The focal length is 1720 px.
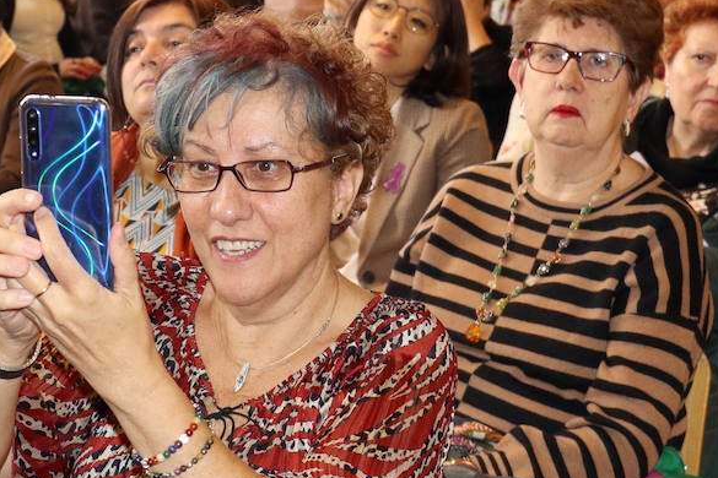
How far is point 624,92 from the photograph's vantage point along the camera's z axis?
289 cm

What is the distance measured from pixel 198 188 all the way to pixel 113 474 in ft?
1.06

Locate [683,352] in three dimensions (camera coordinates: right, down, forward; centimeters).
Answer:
(49, 17, 267)

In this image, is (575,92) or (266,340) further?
(575,92)

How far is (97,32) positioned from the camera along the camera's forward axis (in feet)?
21.3

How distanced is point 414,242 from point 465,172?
0.16m

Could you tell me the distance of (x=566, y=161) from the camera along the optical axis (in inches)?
113

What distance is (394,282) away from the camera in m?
3.02

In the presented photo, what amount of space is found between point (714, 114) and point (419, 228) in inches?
28.5

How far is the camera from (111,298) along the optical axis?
1578 millimetres

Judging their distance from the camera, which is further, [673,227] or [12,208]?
[673,227]

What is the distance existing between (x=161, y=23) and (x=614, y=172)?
3.16ft

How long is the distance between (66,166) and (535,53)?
1419mm

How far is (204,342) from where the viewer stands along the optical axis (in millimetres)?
1990

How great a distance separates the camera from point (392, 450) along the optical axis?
5.78 feet

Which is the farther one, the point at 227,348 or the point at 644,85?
the point at 644,85

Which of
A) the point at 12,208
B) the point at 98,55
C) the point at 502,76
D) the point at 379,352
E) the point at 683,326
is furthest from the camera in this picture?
the point at 98,55

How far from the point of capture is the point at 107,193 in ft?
5.33

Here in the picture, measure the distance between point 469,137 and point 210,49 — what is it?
6.49 feet

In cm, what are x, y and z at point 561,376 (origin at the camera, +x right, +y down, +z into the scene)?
(31, 21, 273)

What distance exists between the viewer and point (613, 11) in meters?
2.88

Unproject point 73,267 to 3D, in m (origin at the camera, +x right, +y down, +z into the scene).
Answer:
(-0.26, 0.03, 1.56)

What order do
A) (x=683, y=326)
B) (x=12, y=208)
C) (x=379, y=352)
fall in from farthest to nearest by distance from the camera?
(x=683, y=326)
(x=379, y=352)
(x=12, y=208)
